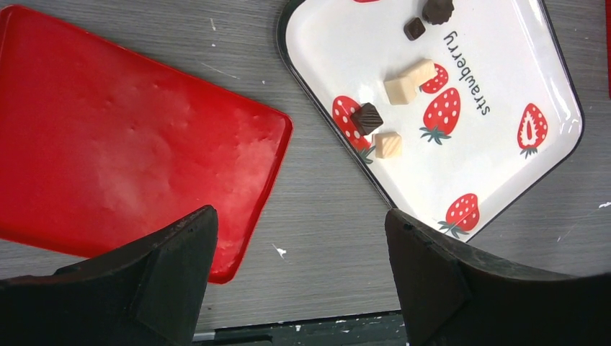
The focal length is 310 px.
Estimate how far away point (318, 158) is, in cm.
34.1
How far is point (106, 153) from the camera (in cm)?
29.0
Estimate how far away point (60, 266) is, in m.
0.309
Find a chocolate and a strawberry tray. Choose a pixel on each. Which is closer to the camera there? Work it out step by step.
Chocolate: at (365, 118), depth ≈ 32.5 cm
Strawberry tray: at (488, 126), depth ≈ 37.8 cm
Comparison: 32.5 < 37.8
Closer to the camera: chocolate
